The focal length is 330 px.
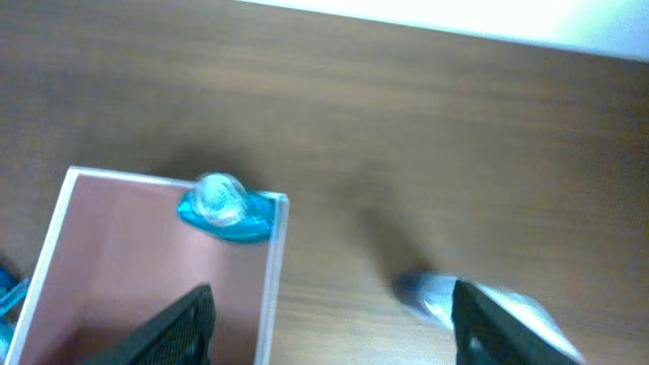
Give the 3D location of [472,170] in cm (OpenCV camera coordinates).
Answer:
(19.8, -1.4, 43.2)

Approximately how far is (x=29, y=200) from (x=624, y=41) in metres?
0.815

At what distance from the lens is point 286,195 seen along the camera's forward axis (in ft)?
1.299

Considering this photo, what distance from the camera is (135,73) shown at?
41.3 cm

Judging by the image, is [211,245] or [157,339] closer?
[157,339]

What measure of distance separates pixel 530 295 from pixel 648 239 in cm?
19.5

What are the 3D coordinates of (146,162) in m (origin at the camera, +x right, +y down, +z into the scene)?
(-0.206, -0.022, 0.386)

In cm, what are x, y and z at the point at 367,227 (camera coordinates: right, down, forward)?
(5.5, 5.6, 39.7)

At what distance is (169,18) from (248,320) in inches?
15.69

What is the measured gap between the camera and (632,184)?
455mm

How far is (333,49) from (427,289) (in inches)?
13.22

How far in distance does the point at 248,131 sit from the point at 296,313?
8.79 inches

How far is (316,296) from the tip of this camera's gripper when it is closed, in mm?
291

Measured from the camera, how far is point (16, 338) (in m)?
0.251

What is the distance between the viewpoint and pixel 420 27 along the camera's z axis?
48.2 centimetres

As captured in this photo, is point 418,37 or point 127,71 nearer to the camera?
point 127,71

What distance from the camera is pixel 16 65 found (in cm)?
39.8

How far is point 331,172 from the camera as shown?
409mm

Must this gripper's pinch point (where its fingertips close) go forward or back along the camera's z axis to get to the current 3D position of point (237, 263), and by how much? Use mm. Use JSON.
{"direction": "forward", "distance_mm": 273}

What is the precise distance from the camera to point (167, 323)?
0.070m

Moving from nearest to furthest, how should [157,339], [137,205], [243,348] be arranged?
[157,339] < [243,348] < [137,205]

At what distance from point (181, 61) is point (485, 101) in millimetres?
417

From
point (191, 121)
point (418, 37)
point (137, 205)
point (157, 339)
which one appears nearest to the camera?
point (157, 339)

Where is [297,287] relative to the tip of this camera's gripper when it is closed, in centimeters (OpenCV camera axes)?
(-2.7, 8.4, 27.5)

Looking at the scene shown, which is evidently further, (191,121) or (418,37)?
(418,37)

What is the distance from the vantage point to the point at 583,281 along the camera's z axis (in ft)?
1.346

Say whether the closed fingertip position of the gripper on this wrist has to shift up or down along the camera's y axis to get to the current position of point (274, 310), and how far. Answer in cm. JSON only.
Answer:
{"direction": "down", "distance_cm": 10.9}
